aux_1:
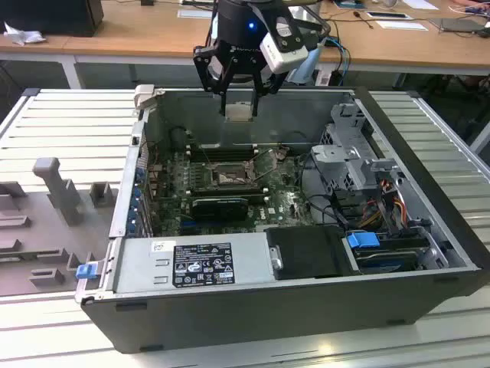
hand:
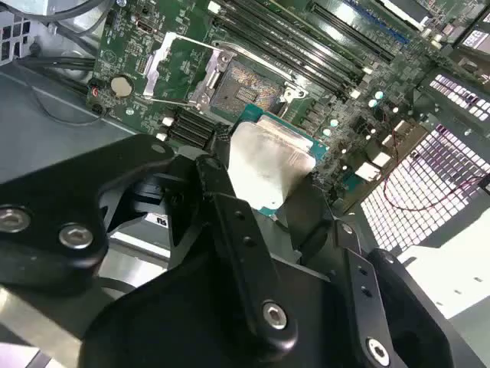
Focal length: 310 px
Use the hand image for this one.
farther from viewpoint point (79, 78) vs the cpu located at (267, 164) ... point (79, 78)
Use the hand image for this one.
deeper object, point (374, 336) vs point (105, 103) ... point (105, 103)
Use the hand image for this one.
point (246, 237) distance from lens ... 80 millimeters
